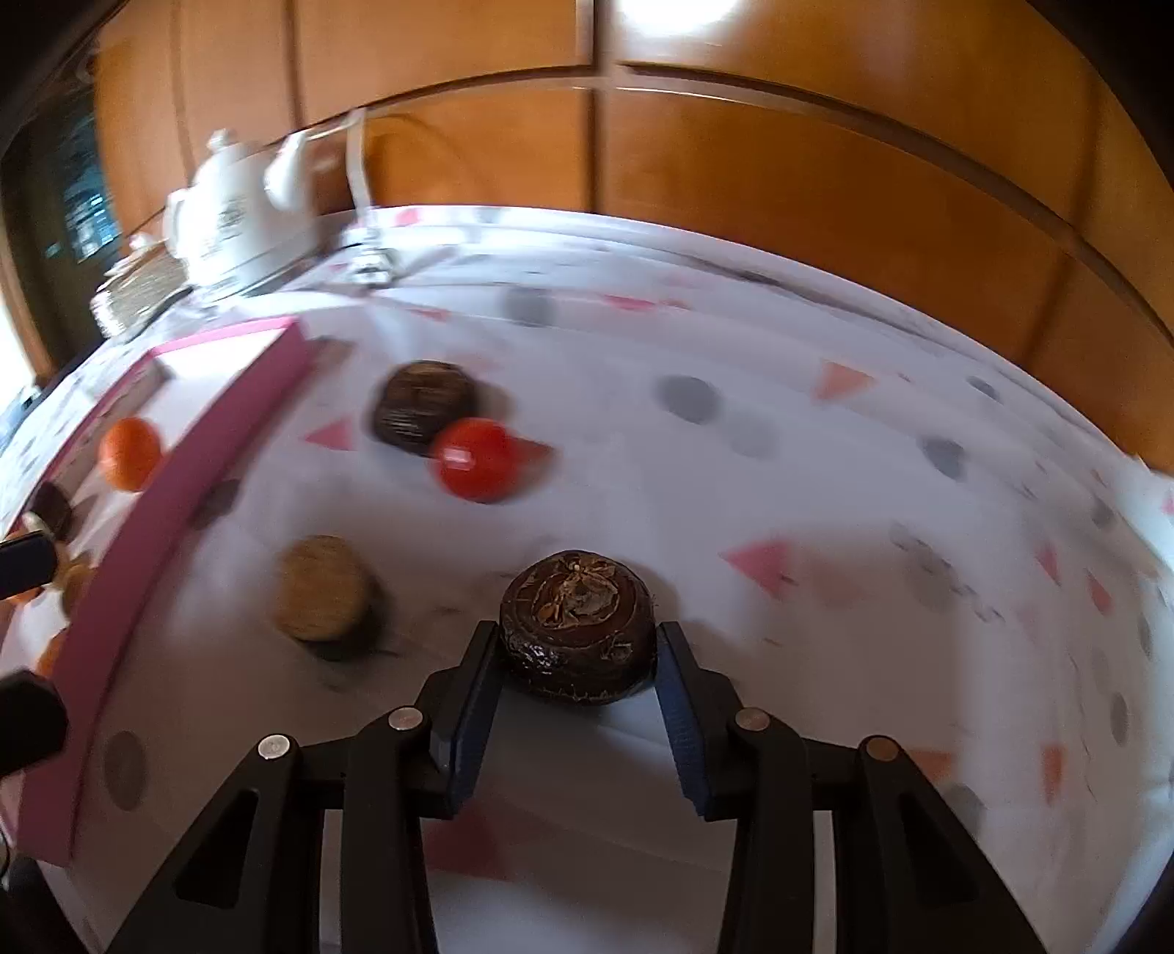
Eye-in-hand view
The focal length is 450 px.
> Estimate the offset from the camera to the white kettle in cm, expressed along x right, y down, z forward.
-29.5, -25.9, 25.3
